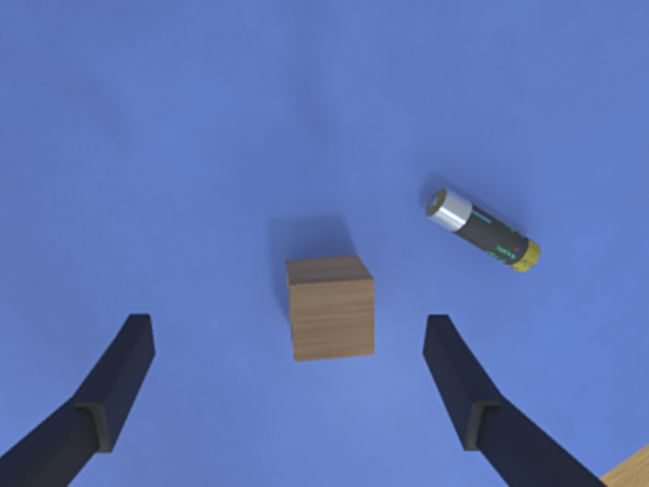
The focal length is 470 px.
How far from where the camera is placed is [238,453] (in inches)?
8.78

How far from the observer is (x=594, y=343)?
9.12 inches

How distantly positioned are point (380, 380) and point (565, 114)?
0.142 m

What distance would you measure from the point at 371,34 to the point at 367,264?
93 mm

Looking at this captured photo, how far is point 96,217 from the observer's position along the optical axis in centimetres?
18.6

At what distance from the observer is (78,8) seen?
16.6 cm

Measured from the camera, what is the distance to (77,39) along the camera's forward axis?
16.9 centimetres

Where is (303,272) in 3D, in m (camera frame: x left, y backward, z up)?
(0.008, -0.185, -0.012)

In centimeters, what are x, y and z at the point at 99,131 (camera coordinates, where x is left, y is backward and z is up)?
(8.8, -17.8, 4.4)

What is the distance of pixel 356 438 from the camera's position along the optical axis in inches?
9.02

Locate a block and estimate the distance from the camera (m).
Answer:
(331, 307), 0.175 m

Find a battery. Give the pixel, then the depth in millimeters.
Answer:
(482, 229), 193 millimeters

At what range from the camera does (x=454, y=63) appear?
0.620ft

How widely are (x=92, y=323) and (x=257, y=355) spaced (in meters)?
0.073

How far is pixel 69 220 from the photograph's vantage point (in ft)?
0.606
